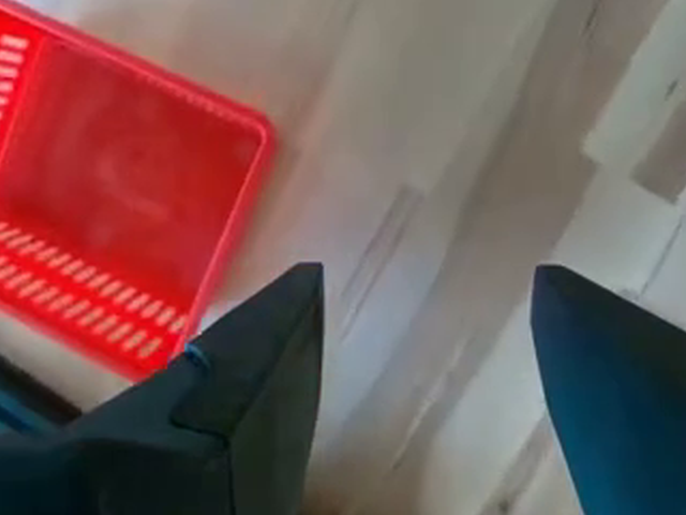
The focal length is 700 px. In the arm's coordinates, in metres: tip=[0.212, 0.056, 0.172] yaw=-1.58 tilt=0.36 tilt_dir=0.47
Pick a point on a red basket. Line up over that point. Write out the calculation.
Red basket: pixel (65, 168)
Going straight down, the gripper lands at: (479, 209)
Gap right in the picture ~ -0.191 m
Gap up in the picture ~ 0.017 m
Picture right, in the arm's axes = (cos(yaw), sin(yaw)) = (cos(-1.58), sin(-1.58)) = (-0.009, -1.000)
Picture up, in the arm's axes = (-sin(yaw), cos(yaw)) = (1.000, -0.009)
Move = gap right * picture right + gap up * picture up = -0.191 * (-0.009, -1.000) + 0.017 * (1.000, -0.009) = (0.019, 0.191) m
Target = tip + move = (0.212, 0.056) + (0.019, 0.191) = (0.231, 0.247) m
Distance to move = sqrt(0.019**2 + 0.191**2) = 0.192 m
Lined up to begin with (within 0.02 m)? 0.192 >= 0.02, so no
